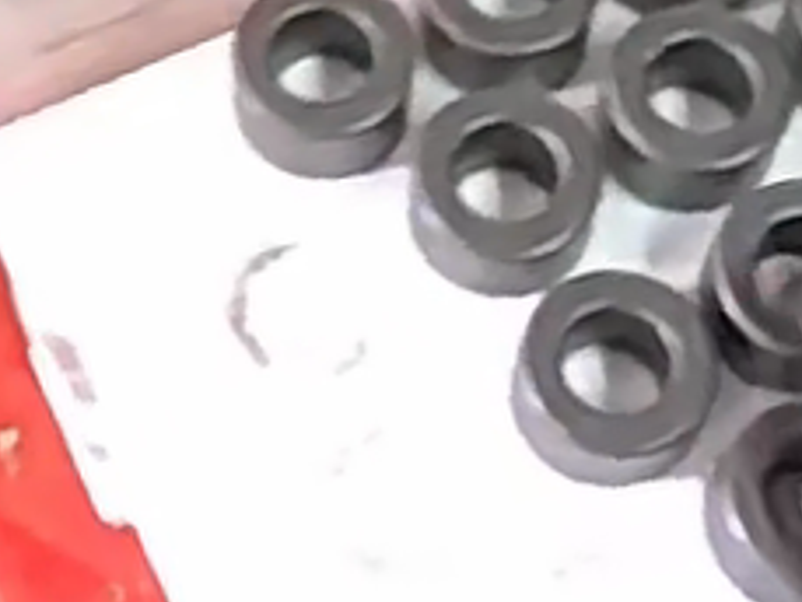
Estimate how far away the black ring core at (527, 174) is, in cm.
66.2
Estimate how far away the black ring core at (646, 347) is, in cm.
63.7
